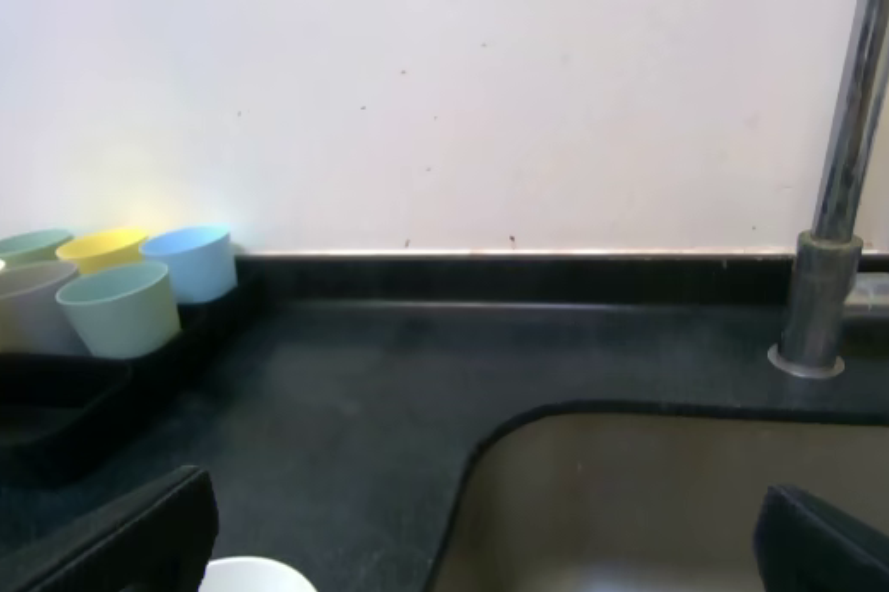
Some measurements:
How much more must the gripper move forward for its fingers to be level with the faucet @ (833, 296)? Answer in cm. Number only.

25.2

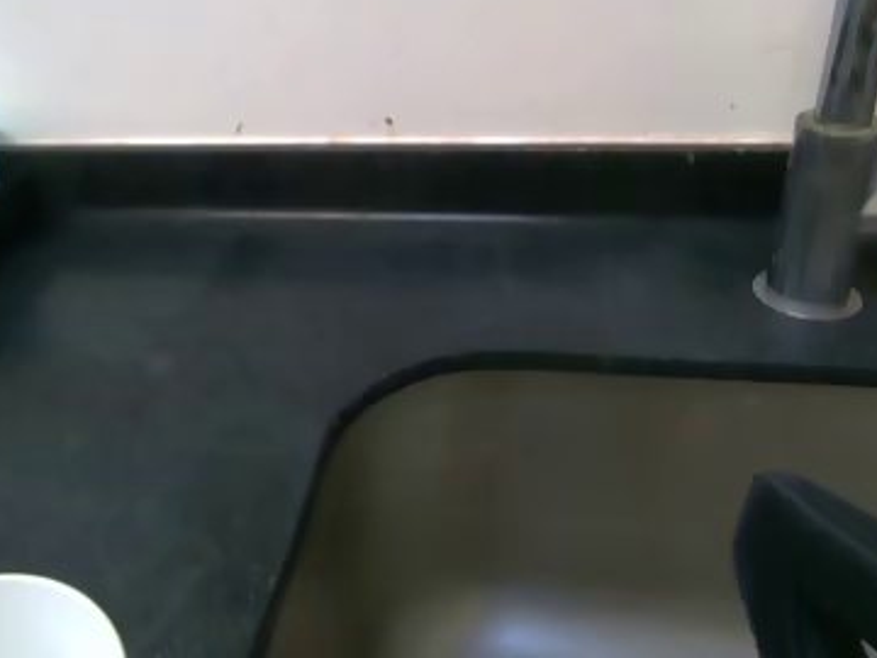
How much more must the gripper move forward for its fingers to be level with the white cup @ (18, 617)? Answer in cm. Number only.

4.7

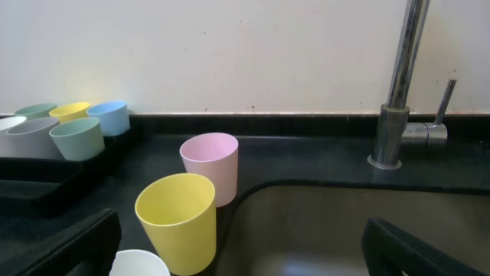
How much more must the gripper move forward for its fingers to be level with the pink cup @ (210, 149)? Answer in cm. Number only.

22.9

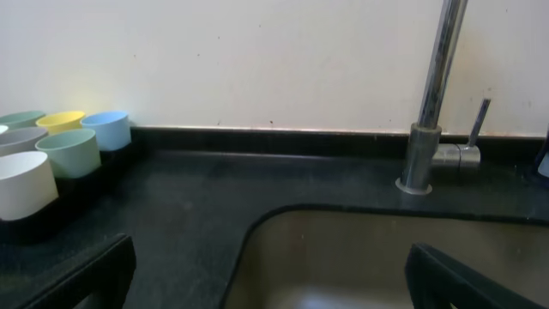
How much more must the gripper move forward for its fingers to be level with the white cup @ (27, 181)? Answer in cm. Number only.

19.5

